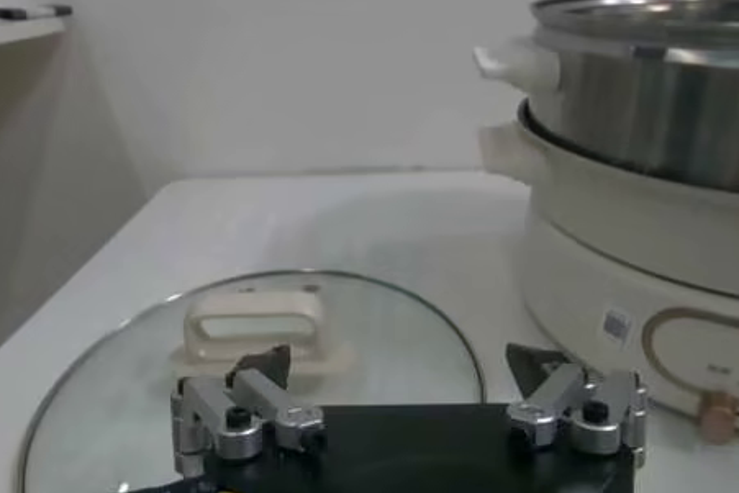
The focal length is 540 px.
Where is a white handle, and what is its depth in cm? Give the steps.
Pixel: (253, 310)
Opposite edges: (184, 328), (323, 323)
Size in pixels = √((323 - 184)² + (328 - 323)²) = 139 px
Physical size ≈ 8.7 cm
Depth = focal length × physical size / size in pixels = 540 × 8.7 / 139 = 33.8 cm
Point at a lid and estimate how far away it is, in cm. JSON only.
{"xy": [402, 359], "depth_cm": 37.5}
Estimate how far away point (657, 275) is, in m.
0.292
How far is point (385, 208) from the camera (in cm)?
59.8
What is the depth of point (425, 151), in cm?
68.7
